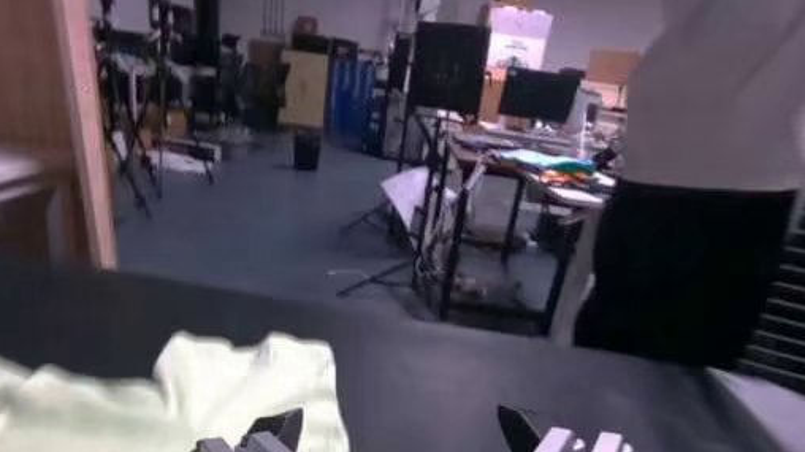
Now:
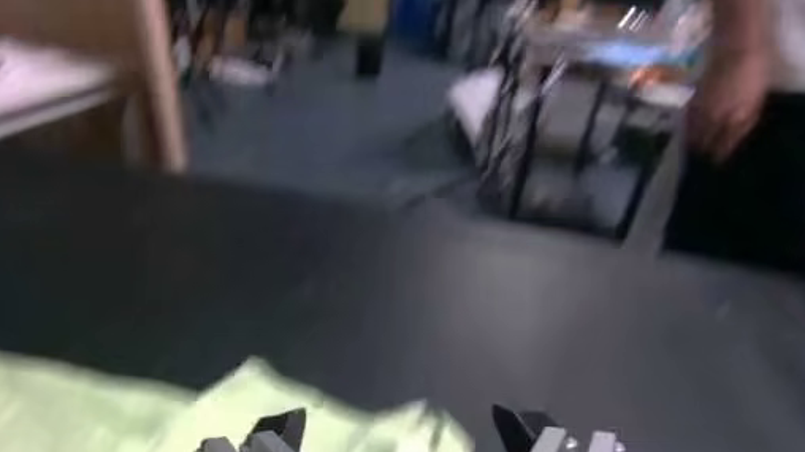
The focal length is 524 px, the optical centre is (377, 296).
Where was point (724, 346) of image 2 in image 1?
[635, 432]
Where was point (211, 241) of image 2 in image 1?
[125, 339]
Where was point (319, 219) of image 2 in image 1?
[241, 314]
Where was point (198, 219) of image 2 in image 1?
[114, 316]
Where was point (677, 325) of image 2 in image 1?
[590, 413]
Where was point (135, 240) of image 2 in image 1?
[41, 339]
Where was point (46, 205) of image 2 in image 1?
out of view
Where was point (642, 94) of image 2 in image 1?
[554, 191]
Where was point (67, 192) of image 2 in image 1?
out of view
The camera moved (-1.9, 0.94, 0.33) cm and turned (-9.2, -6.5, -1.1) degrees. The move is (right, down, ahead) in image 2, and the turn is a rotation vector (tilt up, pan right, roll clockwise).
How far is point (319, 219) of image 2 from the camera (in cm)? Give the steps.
In image 1: (241, 314)
Lens distortion: small
Without the rotation = (241, 314) rotated by (9.2, 6.5, 1.1) degrees = (303, 228)
Shift in x = 303 - 319 = -16 px
Pixels from centre = 303 - 377 = -74 px
Depth = (focal length * move right - pixels from centre * move ahead) / shift = (524 * (-1.9) - (-74) * 0.33) / (-16) = (-995.6 - (-24.42)) / (-16) = -971.18 / (-16) = 60.7 cm
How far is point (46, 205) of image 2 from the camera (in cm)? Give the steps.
In image 1: out of view, so can't triangulate
Estimated depth ≈ 58.3 cm
